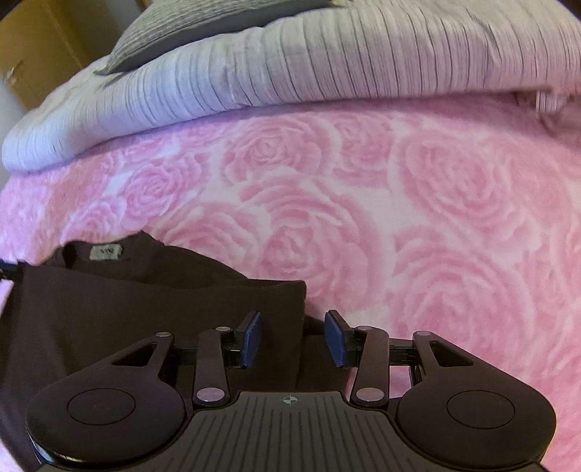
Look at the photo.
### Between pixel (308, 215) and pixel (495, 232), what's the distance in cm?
17.1 cm.

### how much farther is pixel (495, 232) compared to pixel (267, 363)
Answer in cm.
3.9 cm.

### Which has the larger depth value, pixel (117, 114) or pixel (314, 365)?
Pixel (117, 114).

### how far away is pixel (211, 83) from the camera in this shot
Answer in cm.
28.3 cm.

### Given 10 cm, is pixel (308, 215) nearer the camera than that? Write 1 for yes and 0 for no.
0

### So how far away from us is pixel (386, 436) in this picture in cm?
4.3 cm.

